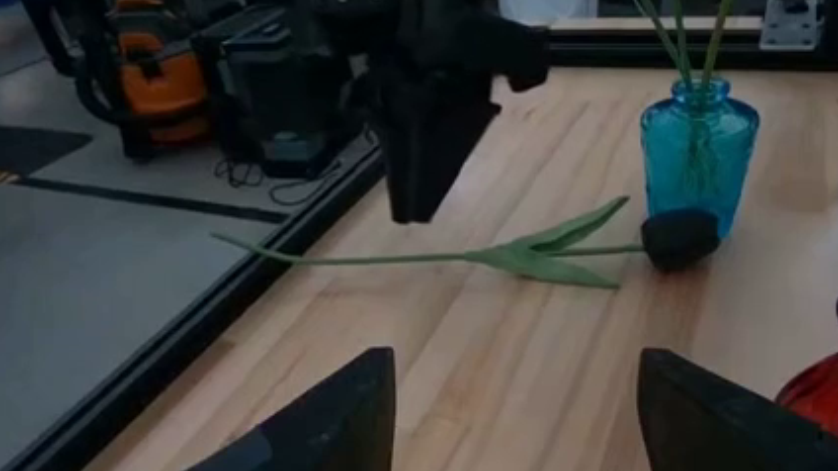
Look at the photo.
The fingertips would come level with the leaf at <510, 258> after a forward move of 302 millimeters.
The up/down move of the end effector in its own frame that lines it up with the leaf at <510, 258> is 80 millimeters down.
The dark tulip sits 305 millimeters from the gripper's fingertips.
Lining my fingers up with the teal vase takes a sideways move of 126 millimeters to the right.
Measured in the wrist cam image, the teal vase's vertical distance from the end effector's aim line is 6 millimeters up.
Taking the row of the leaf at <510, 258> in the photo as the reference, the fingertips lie below it.
